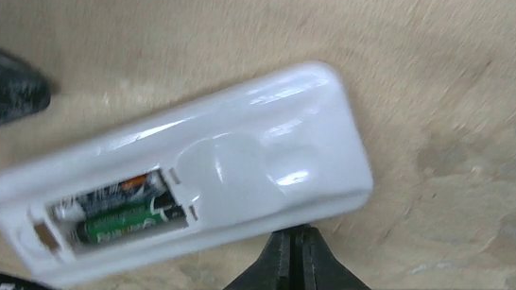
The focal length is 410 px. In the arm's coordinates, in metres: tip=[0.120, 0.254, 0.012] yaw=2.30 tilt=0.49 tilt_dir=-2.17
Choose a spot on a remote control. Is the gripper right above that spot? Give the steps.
Remote control: at (208, 164)
Spot straight below the gripper: (299, 226)
Gap right in the image ≈ -0.027 m
Gap up in the image ≈ 0.028 m
Image right, in the arm's axes = (cos(yaw), sin(yaw)) = (cos(2.30), sin(2.30)) = (-0.666, 0.746)
Image up, in the arm's axes = (-sin(yaw), cos(yaw)) = (-0.746, -0.666)
Move = gap right × image right + gap up × image up = -0.027 × (-0.666, 0.746) + 0.028 × (-0.746, -0.666) = (-0.003, -0.039) m
Target = tip + move = (0.120, 0.254) + (-0.003, -0.039) = (0.117, 0.215) m
Distance to move = √((-0.003)² + (-0.039)²) = 0.039 m
Lined up (within 0.02 m)? 0.039 ≥ 0.02, so no
